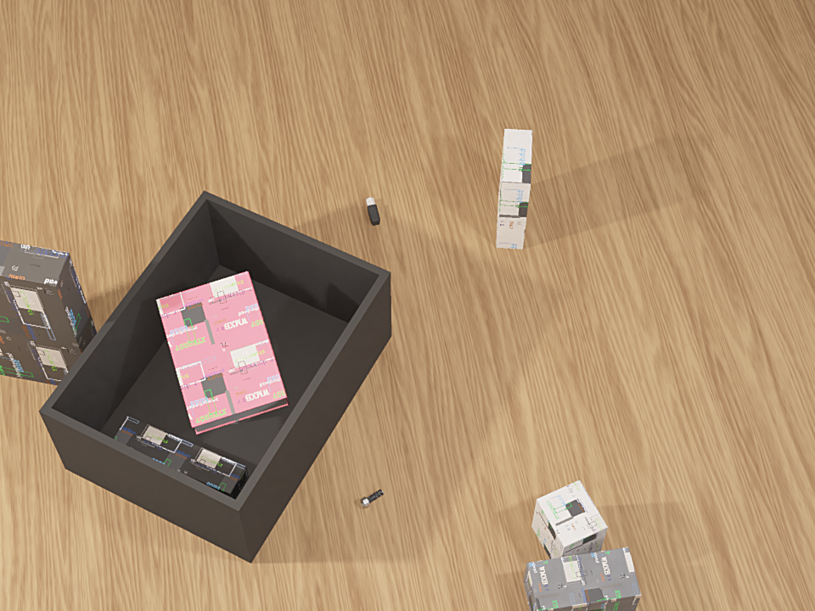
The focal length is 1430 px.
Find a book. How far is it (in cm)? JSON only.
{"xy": [222, 353], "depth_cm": 190.0}
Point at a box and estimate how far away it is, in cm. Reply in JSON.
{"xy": [514, 188], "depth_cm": 204.8}
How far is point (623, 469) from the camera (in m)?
1.977
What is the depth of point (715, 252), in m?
2.173
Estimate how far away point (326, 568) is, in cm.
189.9
